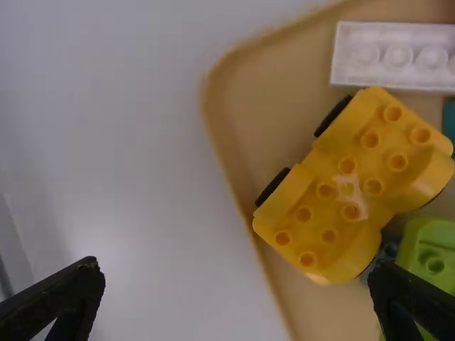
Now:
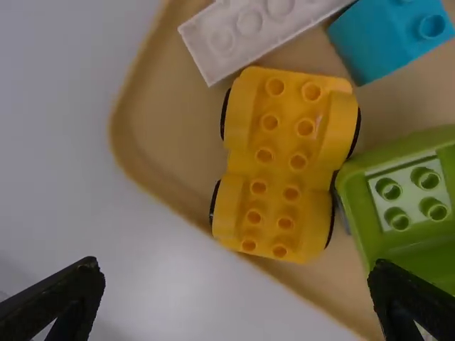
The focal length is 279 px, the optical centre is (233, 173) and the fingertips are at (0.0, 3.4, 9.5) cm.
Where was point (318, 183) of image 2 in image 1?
[379, 216]
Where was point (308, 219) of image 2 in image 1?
[354, 244]
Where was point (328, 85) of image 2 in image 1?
[435, 138]
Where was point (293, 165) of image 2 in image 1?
[368, 187]
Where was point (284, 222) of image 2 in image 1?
[329, 233]
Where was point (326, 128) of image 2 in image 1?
[420, 172]
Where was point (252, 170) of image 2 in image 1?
[328, 172]
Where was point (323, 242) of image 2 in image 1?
[354, 273]
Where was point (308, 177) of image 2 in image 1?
[375, 206]
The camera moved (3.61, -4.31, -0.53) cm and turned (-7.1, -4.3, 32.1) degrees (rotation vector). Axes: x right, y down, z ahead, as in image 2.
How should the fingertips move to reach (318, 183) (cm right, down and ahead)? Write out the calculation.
Match in image 1: (379, 216)
Lens distortion: small
Corrected for the turn = (379, 216) rotated by (7.1, 4.3, -32.1) degrees = (398, 90)
Parallax in y = 90 - 183 = -93 px
Pixels from centre = 90 - 173 = -83 px
Depth = (focal length · move down - pixels from centre · move ahead) / parallax = (279 · (-4.31) - (-83) · (-0.53)) / (-93) = (-1202.49 - 43.99) / (-93) = -1246.48 / (-93) = 13.4 cm
Right of the camera = (x - centre x) · depth / focal length = (318 - 233) · 13.4 / 279 = 4.1 cm
Down from the camera = (y - centre y) · depth / focal length = (183 - 173) · 13.4 / 279 = 0.5 cm
From the fingertips = (right, down, depth) - fingertips = (4.1, 0.5, 13.4) - (0.0, 3.4, 9.5) = (4.1, -2.9, 3.9) cm
Would the fingertips close on that exact spot? no
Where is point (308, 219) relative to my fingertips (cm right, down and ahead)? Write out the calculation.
Match in image 1: (354, 244)
Lens distortion: small
Corrected for the turn = (354, 244) rotated by (7.1, 4.3, -32.1) degrees = (388, 129)
Parallax in y = 129 - 219 = -90 px
Pixels from centre = 129 - 173 = -44 px
Depth = (focal length · move down - pixels from centre · move ahead) / parallax = (279 · (-4.31) - (-44) · (-0.53)) / (-90) = (-1202.49 - 23.32) / (-90) = -1225.81 / (-90) = 13.6 cm
Right of the camera = (x - centre x) · depth / focal length = (308 - 233) · 13.6 / 279 = 3.7 cm
Down from the camera = (y - centre y) · depth / focal length = (219 - 173) · 13.6 / 279 = 2.2 cm
From the fingertips = (right, down, depth) - fingertips = (3.7, 2.2, 13.6) - (0.0, 3.4, 9.5) = (3.7, -1.2, 4.1) cm
Would the fingertips close on that exact spot? no
